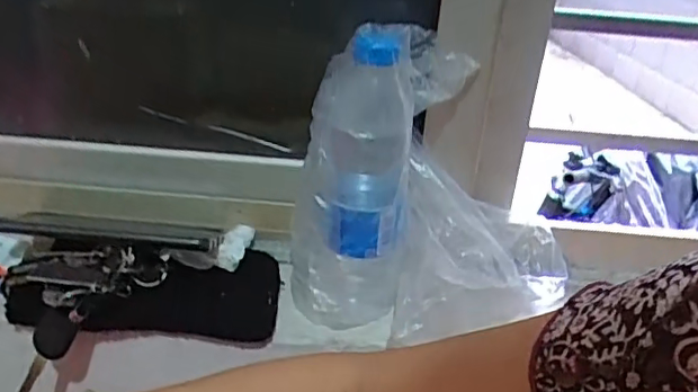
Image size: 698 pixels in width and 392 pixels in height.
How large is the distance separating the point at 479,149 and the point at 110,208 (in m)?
0.324

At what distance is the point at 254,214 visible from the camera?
0.562m

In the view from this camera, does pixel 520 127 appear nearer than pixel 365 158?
No

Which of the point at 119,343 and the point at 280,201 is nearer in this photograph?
the point at 119,343

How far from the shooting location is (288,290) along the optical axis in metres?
0.546

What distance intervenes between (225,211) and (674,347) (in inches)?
15.39

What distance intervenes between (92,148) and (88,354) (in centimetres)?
17.5

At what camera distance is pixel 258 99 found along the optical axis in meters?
0.977

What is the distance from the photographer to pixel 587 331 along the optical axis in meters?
0.286

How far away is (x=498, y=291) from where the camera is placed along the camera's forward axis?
454 millimetres

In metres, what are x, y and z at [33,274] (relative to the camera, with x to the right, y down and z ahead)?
(-0.236, 0.059, 0.474)

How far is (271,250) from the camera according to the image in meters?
0.577

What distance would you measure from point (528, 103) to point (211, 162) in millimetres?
278

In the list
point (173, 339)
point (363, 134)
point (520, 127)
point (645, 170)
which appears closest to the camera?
point (363, 134)

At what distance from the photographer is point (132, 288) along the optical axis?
1.621 ft

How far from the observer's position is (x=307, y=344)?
48.9cm

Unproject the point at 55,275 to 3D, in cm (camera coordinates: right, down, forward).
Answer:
(-21.3, 5.8, 46.1)

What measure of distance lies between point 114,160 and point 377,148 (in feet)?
0.793

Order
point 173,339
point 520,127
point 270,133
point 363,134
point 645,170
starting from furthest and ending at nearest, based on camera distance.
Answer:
point 645,170 → point 270,133 → point 520,127 → point 173,339 → point 363,134

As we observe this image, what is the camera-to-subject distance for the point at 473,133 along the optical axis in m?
0.515

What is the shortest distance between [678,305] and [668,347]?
17 millimetres

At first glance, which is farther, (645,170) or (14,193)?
(645,170)

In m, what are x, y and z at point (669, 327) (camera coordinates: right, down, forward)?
(0.129, 0.053, 0.255)
